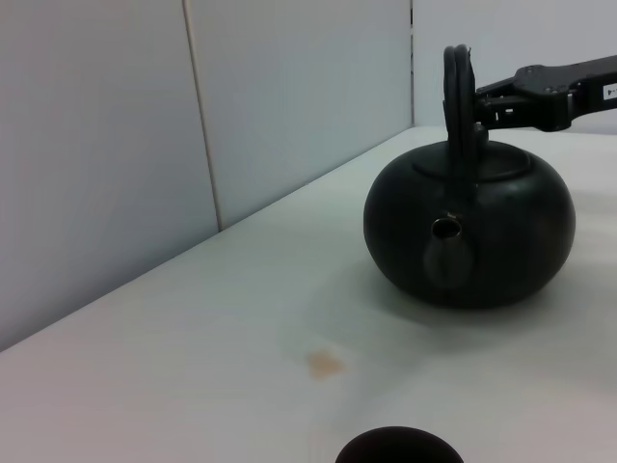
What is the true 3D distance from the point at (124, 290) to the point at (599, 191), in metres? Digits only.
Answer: 0.420
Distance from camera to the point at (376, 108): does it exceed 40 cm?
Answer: Yes
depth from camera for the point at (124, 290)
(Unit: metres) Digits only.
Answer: 0.453
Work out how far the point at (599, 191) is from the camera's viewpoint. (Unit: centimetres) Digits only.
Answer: 53.5
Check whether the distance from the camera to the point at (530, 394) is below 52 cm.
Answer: Yes
